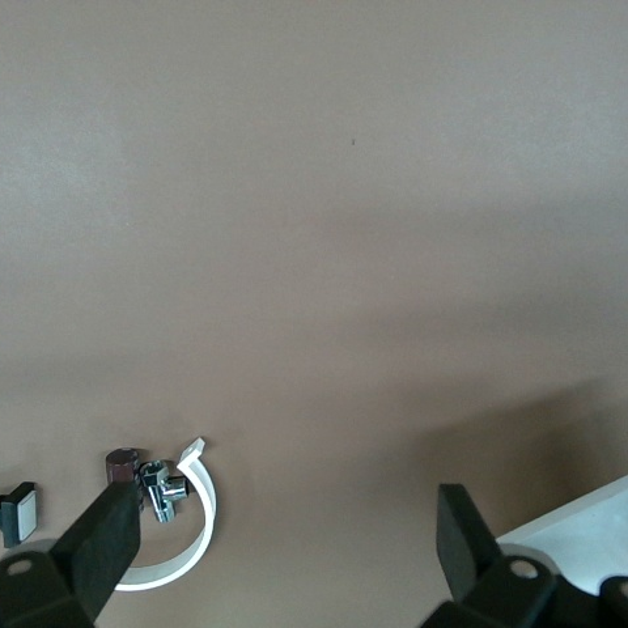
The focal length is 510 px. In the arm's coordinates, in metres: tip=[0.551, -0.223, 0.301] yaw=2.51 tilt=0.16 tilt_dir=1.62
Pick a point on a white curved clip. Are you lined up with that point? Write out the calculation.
White curved clip: at (139, 578)
Where the gripper would land: (273, 316)
Error right in the picture: about -0.143 m
Error up in the picture: about -0.263 m
Picture right, in the arm's axes = (cos(yaw), sin(yaw)) = (cos(2.51), sin(2.51)) = (-0.807, 0.590)
Picture up, in the arm's axes = (-sin(yaw), cos(yaw)) = (-0.590, -0.807)
Move = error right * picture right + error up * picture up = -0.143 * (-0.807, 0.590) + (-0.263) * (-0.590, -0.807) = (0.271, 0.128) m
Target = tip + move = (0.551, -0.223) + (0.271, 0.128) = (0.822, -0.095) m
Distance to move = sqrt(0.271^2 + 0.128^2) = 0.300 m
Lined up (within 0.02 m)? 0.300 >= 0.02, so no
